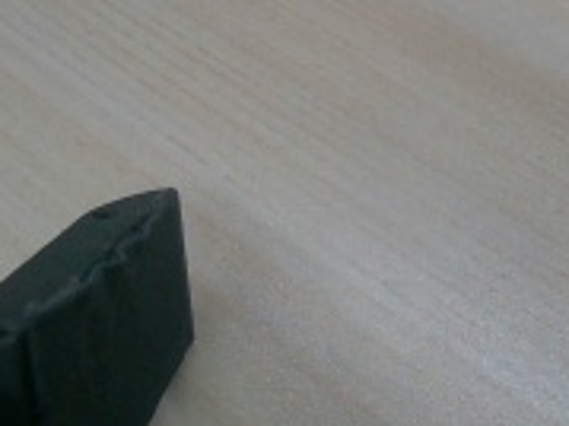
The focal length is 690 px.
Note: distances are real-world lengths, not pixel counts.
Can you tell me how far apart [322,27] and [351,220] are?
41mm

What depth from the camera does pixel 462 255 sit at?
10.7 centimetres

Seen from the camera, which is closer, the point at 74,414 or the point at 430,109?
the point at 74,414

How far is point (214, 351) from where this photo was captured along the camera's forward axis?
0.353 feet

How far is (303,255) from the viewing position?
0.366ft

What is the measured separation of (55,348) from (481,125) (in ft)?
0.26

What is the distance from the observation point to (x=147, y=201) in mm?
86

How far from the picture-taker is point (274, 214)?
115 mm

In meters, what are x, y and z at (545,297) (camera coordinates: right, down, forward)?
(0.040, 0.013, 0.102)

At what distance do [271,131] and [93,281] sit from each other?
57 mm

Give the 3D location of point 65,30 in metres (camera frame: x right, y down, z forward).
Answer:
(-0.041, -0.035, 0.139)

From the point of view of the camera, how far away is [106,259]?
0.247ft

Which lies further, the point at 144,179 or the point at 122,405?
the point at 144,179

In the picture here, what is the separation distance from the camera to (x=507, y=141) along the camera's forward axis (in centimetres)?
11.4

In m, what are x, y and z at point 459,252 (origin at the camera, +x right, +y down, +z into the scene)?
(0.028, 0.006, 0.107)

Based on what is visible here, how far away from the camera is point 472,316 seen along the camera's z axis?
103 mm

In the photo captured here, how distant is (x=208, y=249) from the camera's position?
115 millimetres

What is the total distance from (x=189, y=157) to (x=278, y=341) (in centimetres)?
3.6

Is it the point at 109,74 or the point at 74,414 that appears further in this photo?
the point at 109,74

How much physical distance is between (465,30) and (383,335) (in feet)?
0.20

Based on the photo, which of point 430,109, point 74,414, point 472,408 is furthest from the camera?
point 430,109

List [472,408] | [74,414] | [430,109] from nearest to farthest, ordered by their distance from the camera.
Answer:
[74,414] → [472,408] → [430,109]

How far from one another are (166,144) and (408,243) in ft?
0.15
